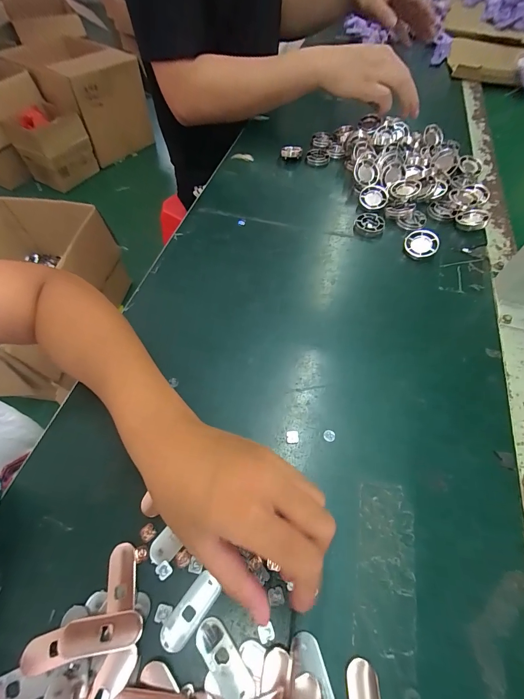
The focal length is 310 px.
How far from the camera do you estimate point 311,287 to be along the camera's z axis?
0.363 metres

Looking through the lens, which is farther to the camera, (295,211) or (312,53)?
(312,53)

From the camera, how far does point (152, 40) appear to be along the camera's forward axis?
0.506 meters

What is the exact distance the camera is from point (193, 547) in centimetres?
18.2

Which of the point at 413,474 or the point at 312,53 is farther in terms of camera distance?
the point at 312,53

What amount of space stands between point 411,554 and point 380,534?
0.024 m

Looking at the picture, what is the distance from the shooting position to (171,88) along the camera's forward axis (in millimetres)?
606

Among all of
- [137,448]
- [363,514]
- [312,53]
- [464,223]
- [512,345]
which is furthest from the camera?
[312,53]

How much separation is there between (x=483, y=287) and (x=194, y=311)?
35.3cm

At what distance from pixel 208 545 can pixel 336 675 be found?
0.121 m

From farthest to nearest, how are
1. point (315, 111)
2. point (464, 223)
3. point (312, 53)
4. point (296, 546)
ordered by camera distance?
point (315, 111), point (312, 53), point (464, 223), point (296, 546)

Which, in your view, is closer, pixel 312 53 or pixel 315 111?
pixel 312 53

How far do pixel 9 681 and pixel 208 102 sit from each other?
0.827 m

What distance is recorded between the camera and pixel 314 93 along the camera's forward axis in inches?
22.48

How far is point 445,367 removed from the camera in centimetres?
31.0

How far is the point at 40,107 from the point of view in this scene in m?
1.535

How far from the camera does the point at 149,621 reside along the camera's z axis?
208 mm

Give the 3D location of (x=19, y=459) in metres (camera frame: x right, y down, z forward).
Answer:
(-0.232, 0.105, 0.300)

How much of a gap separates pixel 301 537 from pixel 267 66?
675mm

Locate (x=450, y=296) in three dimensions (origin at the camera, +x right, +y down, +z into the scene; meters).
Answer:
(0.218, -0.061, 0.363)

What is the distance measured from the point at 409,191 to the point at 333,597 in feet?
1.580

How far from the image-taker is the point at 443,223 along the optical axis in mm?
439

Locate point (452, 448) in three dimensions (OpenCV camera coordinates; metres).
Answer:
(0.165, 0.085, 0.272)
